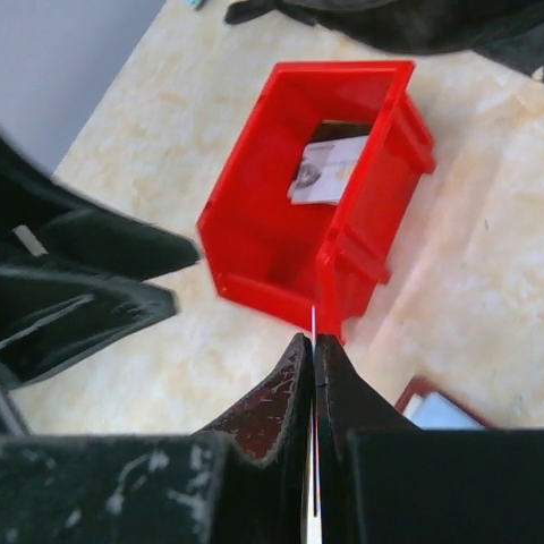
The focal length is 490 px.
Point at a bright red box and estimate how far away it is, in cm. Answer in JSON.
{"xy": [296, 255], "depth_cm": 39.4}
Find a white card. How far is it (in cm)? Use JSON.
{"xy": [329, 161], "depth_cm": 38.3}
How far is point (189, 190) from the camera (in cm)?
49.5
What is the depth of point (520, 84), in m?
0.350
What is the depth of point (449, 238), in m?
0.335
